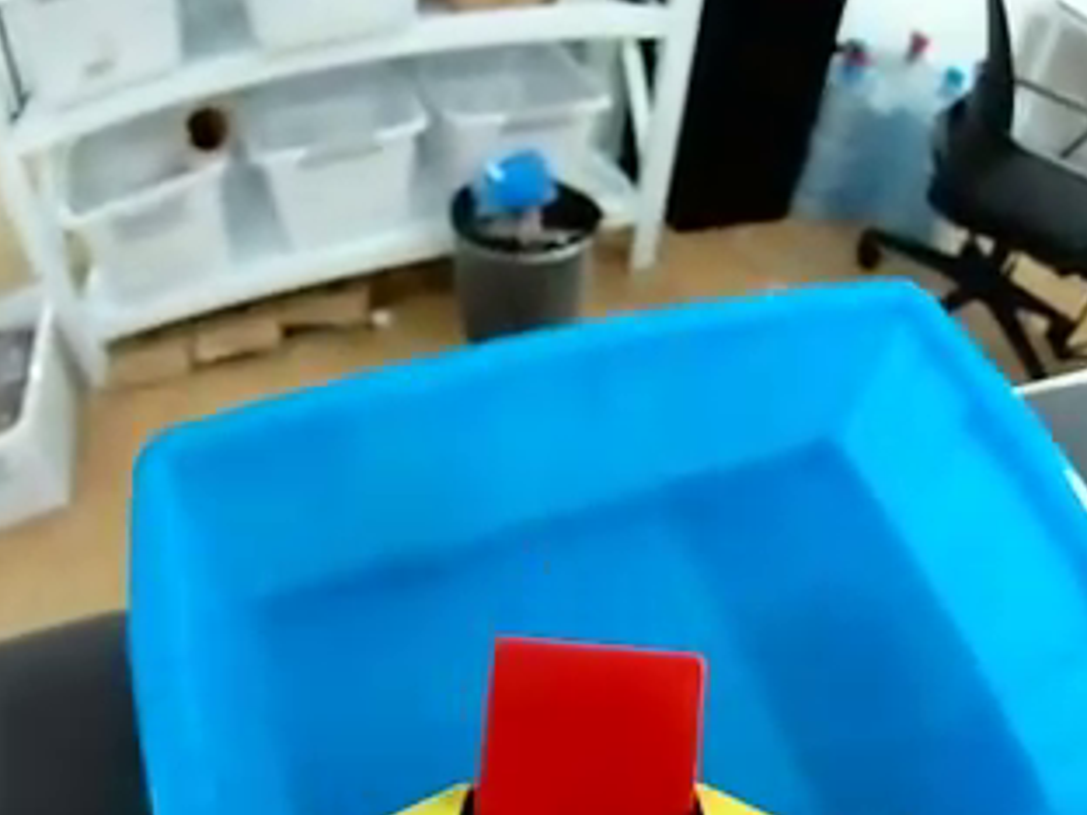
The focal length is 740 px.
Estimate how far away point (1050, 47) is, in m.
1.666
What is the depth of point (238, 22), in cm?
85.5
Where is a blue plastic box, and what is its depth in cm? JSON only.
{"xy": [796, 489], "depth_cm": 24.5}
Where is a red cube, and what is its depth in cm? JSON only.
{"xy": [594, 733], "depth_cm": 11.4}
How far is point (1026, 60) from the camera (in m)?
1.712
